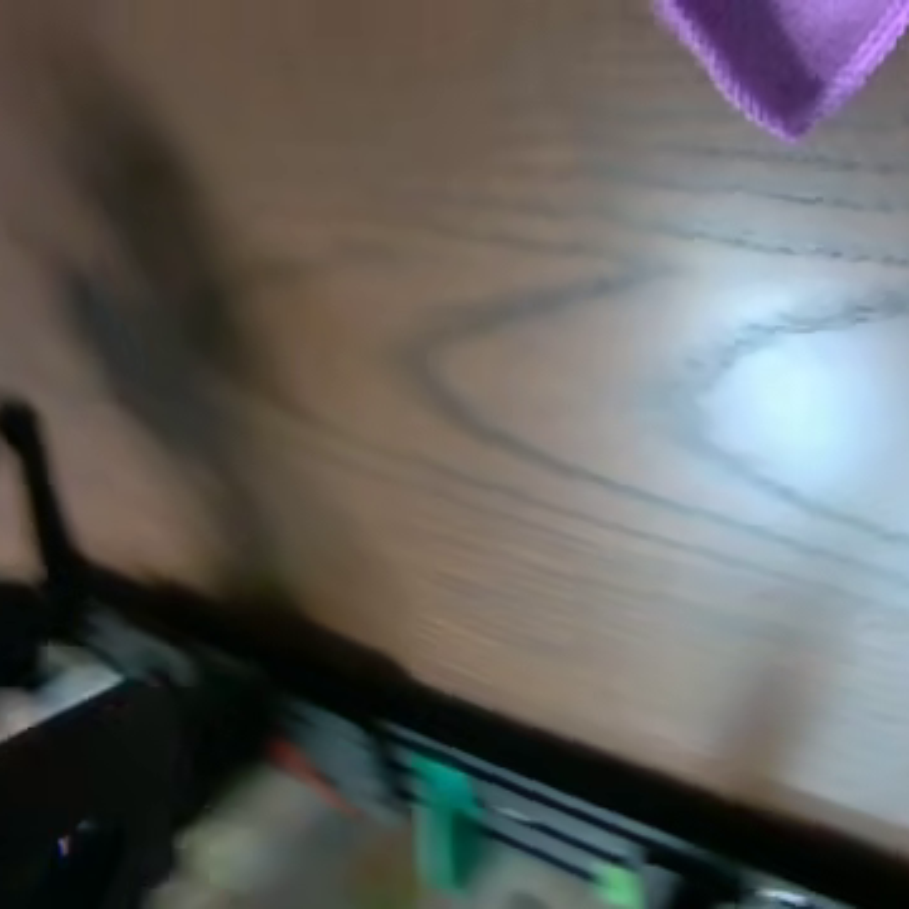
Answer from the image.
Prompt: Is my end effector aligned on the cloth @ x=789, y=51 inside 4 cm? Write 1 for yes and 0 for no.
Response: 0

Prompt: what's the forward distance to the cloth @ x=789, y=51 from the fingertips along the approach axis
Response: 4.7 in

